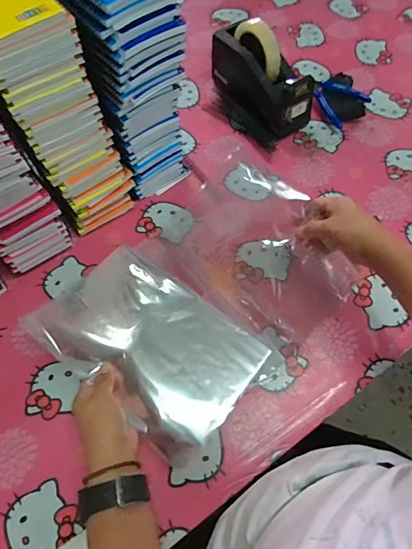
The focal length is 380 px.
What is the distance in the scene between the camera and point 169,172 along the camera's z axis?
0.612m

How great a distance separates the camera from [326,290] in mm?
530

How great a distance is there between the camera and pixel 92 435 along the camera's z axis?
1.231 feet

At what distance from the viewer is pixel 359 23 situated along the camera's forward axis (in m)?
0.823

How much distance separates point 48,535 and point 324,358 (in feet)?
1.239

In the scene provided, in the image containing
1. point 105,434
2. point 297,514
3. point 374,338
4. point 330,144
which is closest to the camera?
point 297,514

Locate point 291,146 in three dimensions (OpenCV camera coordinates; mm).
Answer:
(149, -224, 658)

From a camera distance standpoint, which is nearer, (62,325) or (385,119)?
(62,325)

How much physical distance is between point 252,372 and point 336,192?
13.04 inches

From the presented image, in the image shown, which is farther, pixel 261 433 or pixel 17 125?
pixel 261 433

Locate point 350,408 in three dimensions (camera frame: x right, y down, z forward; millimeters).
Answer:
(478, 444, 1249)

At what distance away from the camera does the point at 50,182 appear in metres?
0.473

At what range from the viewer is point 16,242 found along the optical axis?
496 millimetres

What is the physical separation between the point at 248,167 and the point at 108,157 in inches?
9.35

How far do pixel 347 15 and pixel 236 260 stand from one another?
67.6 cm

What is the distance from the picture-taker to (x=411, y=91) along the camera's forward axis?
72.0cm

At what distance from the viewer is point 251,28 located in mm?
606

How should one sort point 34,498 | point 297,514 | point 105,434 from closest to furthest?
point 297,514 → point 105,434 → point 34,498

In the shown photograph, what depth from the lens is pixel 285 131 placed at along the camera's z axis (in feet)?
2.117

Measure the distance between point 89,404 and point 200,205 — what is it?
0.339 m

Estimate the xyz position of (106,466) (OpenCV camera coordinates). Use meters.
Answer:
(-0.096, 0.186, 0.365)

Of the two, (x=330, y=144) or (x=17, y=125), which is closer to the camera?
(x=17, y=125)

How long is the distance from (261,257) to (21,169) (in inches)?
13.07
